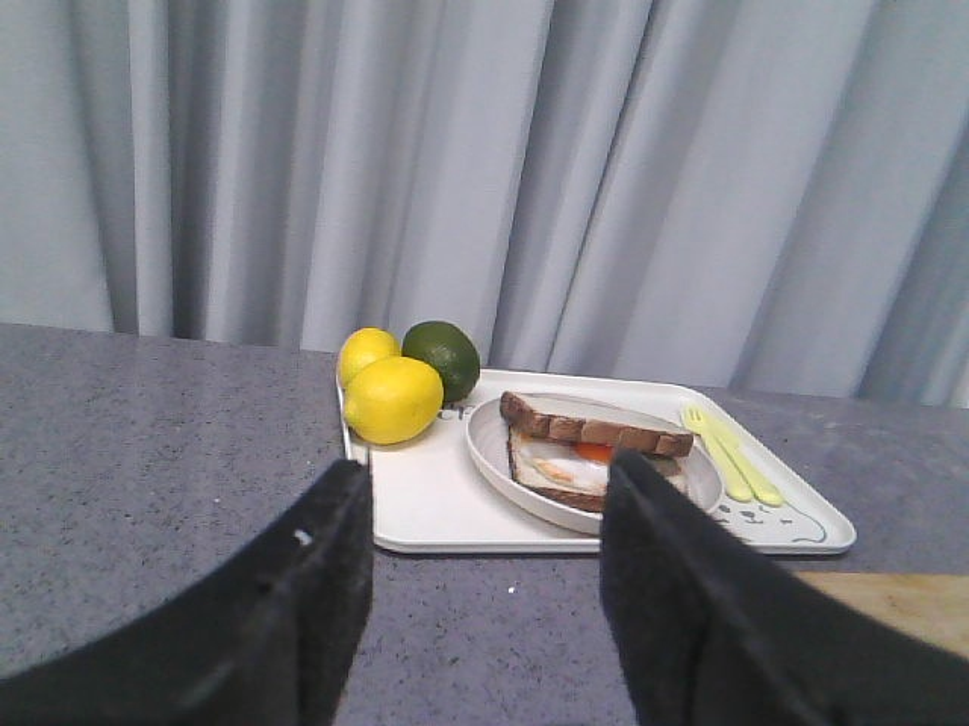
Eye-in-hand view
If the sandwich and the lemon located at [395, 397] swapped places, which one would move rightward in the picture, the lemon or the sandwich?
the lemon

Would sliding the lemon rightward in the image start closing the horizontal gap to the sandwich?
yes

